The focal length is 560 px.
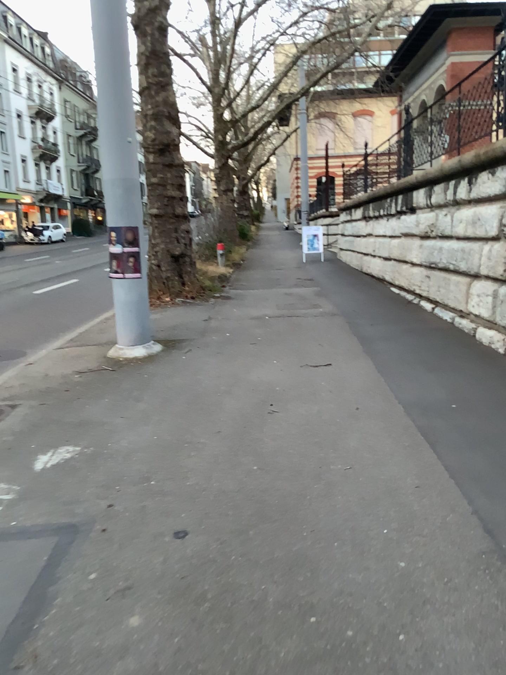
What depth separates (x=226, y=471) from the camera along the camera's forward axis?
3428mm

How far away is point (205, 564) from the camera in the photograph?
2533mm

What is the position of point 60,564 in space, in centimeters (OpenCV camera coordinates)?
(-90, 110, 261)

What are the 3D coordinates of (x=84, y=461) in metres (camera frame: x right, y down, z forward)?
(-1.11, 0.87, 3.69)

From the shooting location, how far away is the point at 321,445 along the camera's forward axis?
12.2 feet

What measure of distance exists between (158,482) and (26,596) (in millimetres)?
1051

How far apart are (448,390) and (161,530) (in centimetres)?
274

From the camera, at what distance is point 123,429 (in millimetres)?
4184

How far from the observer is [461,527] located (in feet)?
8.82

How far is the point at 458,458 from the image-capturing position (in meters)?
3.38

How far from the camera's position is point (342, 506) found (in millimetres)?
2957

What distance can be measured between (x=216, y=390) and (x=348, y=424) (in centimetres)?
134

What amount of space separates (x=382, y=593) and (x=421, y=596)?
0.51 ft

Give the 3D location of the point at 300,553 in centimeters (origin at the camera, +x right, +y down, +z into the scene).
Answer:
(22, 103, 256)

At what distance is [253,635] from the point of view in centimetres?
210

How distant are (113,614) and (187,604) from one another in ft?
0.98

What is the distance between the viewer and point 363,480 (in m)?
3.22
